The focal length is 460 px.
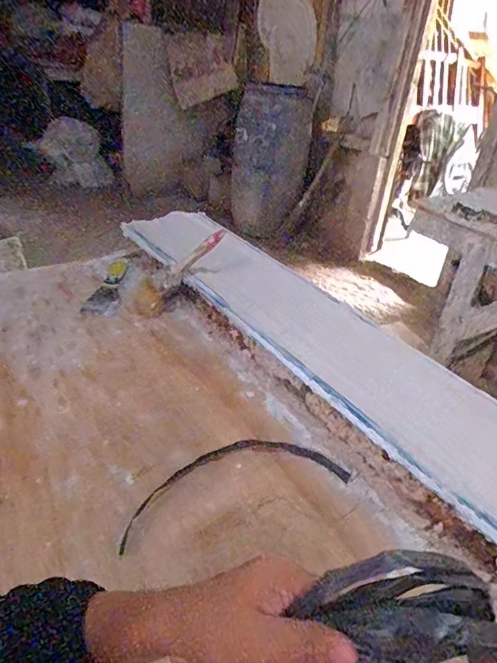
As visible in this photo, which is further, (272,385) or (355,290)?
(355,290)

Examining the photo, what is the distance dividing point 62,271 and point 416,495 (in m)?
0.73

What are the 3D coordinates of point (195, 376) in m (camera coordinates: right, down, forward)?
(-0.077, 0.066, 0.674)

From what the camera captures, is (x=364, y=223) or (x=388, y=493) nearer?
(x=388, y=493)

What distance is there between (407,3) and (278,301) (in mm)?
2209

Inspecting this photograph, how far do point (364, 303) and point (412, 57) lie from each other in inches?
49.06

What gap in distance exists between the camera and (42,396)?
606mm

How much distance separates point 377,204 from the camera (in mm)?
2741

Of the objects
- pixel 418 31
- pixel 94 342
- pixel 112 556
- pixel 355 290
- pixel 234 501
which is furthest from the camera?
pixel 355 290

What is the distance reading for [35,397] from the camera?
60.3cm

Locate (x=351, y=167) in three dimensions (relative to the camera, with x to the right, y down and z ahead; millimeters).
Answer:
(600, -952, 2671)

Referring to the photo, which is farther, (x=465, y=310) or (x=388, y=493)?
(x=465, y=310)

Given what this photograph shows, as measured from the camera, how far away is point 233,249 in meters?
0.83

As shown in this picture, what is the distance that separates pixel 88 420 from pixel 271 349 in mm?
259

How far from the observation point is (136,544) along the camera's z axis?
1.477 feet

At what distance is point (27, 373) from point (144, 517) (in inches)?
11.23

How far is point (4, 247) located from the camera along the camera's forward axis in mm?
2163

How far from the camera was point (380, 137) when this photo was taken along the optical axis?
251.5 centimetres

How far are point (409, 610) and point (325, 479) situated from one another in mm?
307

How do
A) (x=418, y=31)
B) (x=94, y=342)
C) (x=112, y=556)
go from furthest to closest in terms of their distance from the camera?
(x=418, y=31) → (x=94, y=342) → (x=112, y=556)

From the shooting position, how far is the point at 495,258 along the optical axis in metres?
1.32

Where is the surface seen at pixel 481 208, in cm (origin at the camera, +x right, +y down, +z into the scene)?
(67.6, -35.6, 133.6)

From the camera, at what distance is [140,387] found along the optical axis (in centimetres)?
63.8
